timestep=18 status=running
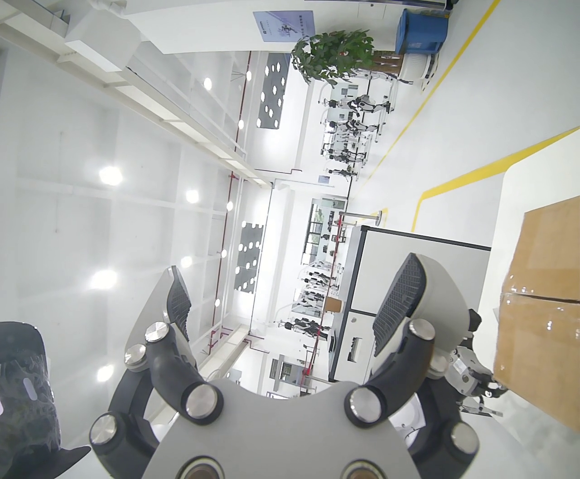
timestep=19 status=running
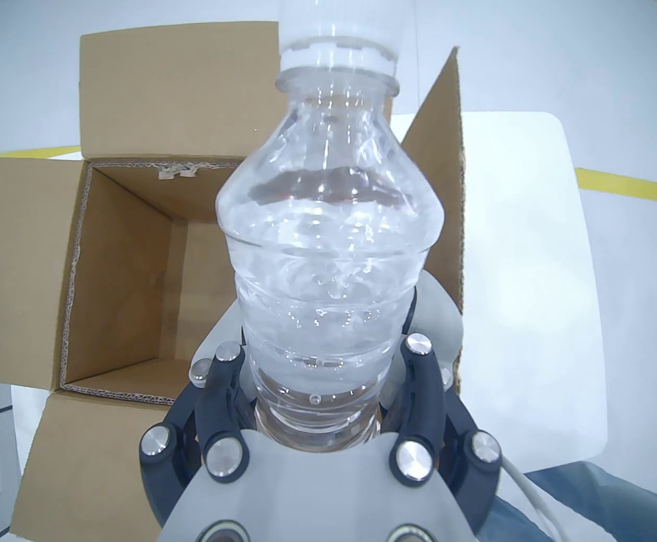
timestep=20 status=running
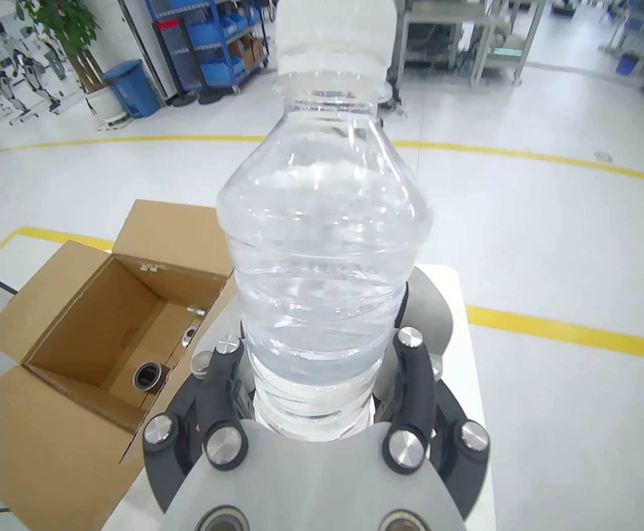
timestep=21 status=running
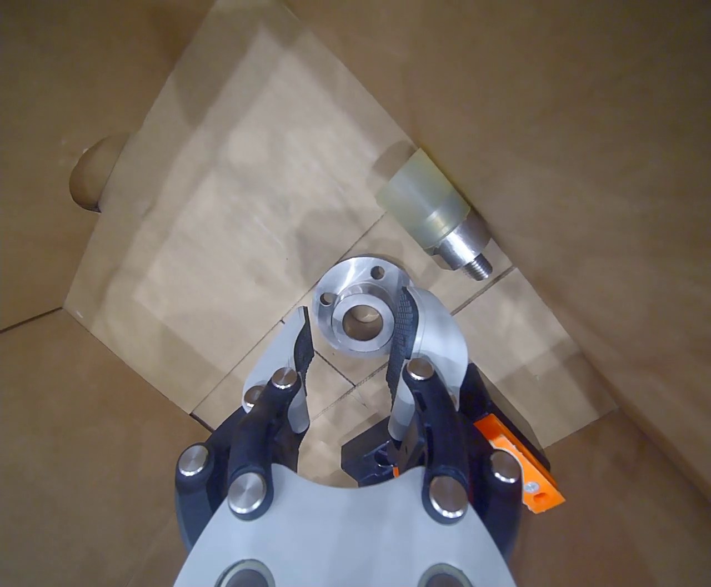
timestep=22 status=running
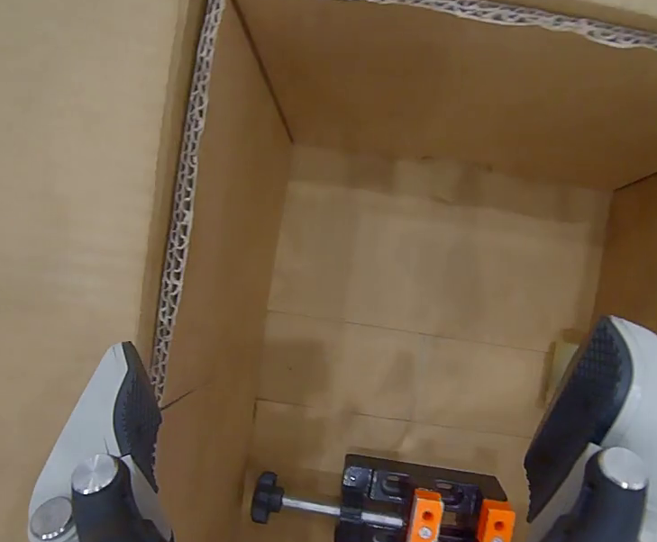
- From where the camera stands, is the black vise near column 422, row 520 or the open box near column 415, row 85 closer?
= open box
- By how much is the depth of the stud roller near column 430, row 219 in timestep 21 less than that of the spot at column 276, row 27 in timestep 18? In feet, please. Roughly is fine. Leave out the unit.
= 9
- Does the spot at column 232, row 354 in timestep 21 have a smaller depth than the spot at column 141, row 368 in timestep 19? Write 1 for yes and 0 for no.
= 1
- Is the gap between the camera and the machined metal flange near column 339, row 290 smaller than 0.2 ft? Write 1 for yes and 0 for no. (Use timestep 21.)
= 0
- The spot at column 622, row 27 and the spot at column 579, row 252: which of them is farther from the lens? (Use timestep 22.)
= spot at column 579, row 252
